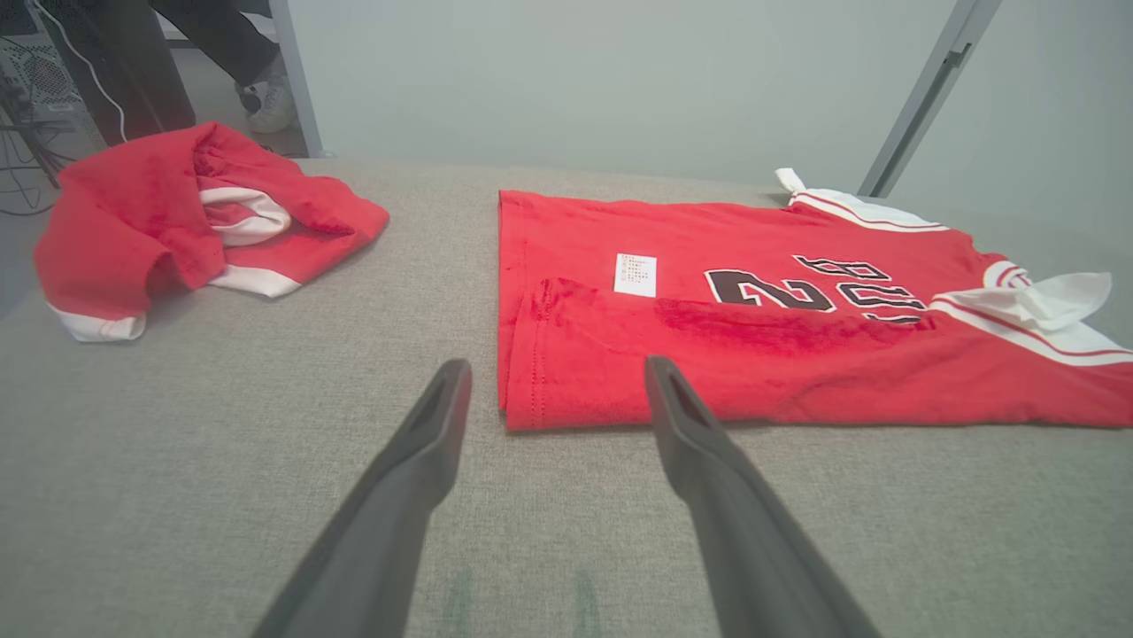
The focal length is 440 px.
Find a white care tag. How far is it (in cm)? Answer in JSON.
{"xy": [635, 271], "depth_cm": 29.3}
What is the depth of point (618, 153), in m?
0.752
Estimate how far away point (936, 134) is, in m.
0.718
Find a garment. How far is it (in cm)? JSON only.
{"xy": [187, 211], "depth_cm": 25.9}
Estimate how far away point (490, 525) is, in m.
0.183
